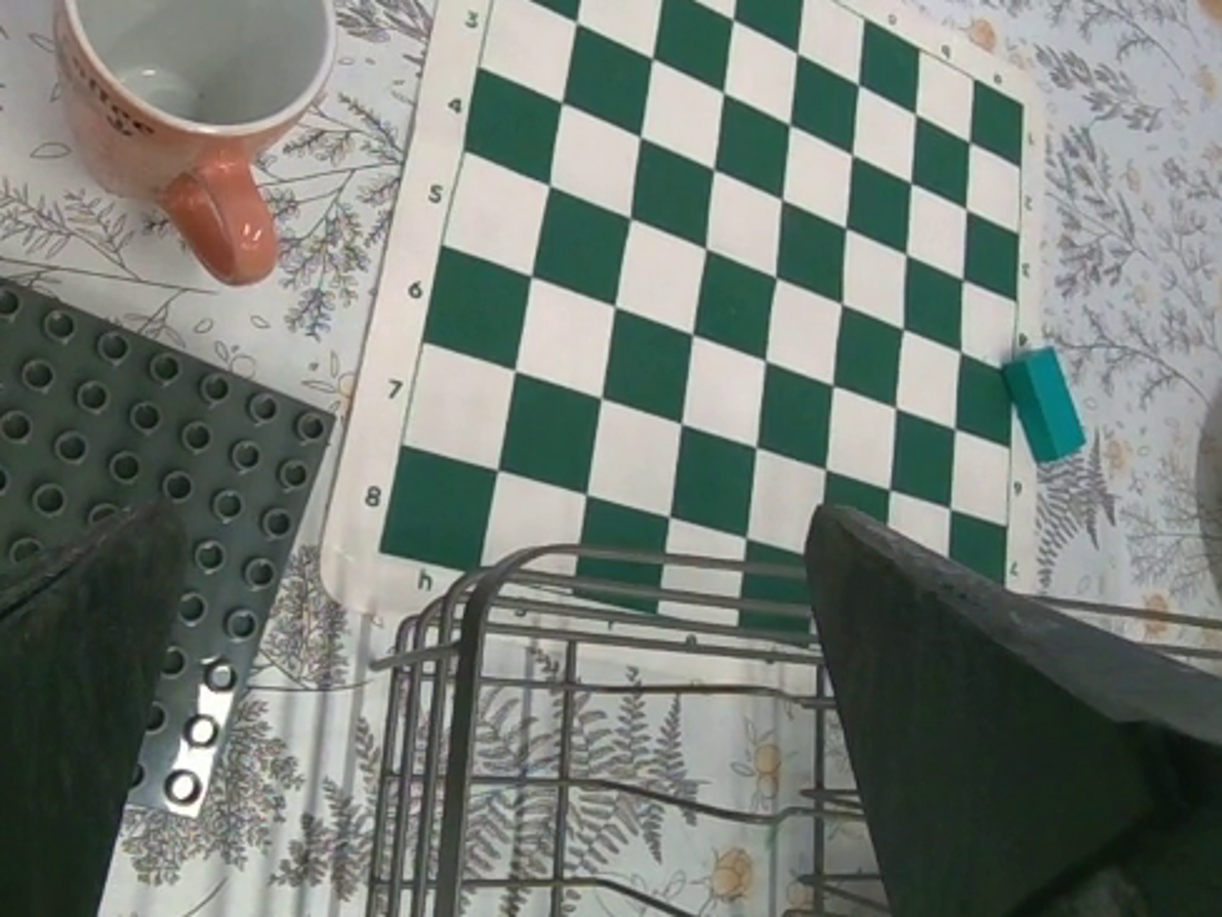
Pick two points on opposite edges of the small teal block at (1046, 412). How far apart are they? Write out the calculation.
True span: about 5.3 cm
Endpoints: (1025, 352), (1063, 457)
Apparent span = sqrt((1063 - 1025)^2 + (457 - 352)^2) = 112 px
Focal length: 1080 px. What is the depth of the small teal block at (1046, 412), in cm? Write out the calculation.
Depth = focal length * true span / apparent span = 1080 * 5.3 / 112 = 51.1 cm
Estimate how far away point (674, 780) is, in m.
0.390
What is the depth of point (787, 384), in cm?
44.6
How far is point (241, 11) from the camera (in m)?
0.308
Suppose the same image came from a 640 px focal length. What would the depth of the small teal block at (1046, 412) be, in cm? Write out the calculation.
Depth = focal length * true span / apparent span = 640 * 5.3 / 112 = 30.3 cm
